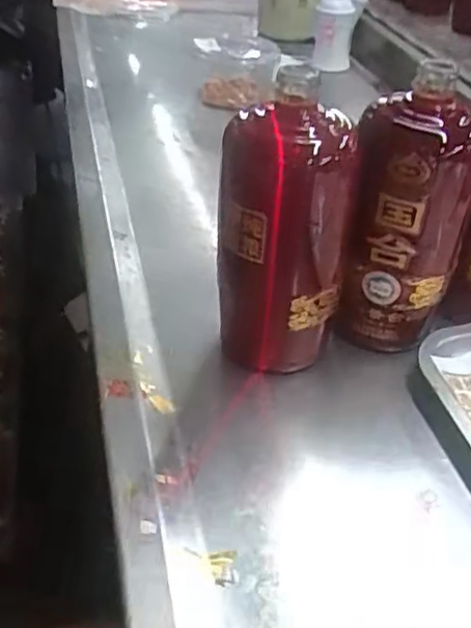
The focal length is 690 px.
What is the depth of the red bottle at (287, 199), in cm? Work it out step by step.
Opposite edges: (297, 63), (271, 372)
Actual size: about 19.5 cm
Apparent size = sqrt((297 - 271)^2 + (372 - 63)^2) = 310 px
Depth = focal length * actual size / apparent size = 690 * 19.5 / 310 = 43.4 cm
